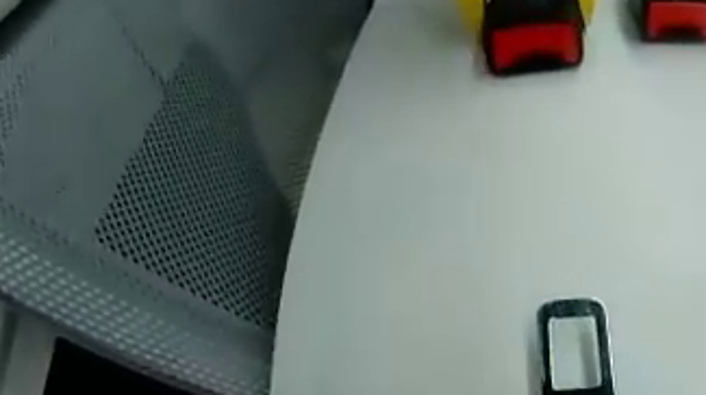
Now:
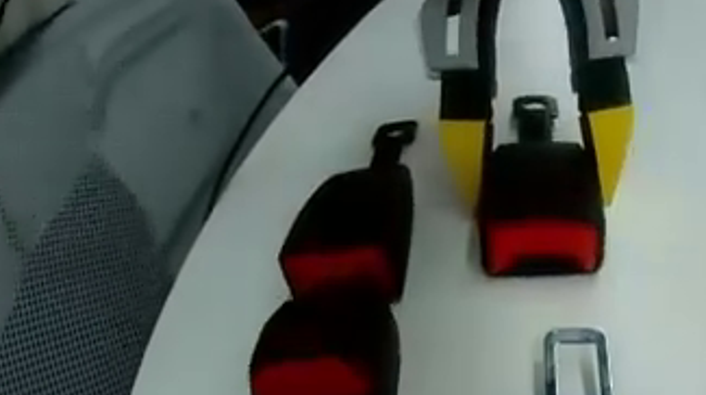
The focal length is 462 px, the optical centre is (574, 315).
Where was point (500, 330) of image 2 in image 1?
[660, 72]
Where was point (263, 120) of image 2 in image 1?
out of view
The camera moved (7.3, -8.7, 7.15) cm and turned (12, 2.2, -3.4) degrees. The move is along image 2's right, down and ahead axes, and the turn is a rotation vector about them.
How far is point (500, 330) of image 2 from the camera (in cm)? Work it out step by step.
Same point in image 1: (660, 72)
Lens distortion: too large to triangulate
Depth ≈ 17.8 cm
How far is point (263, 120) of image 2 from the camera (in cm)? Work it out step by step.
Same point in image 1: out of view, so can't triangulate
Depth ≈ 29.0 cm
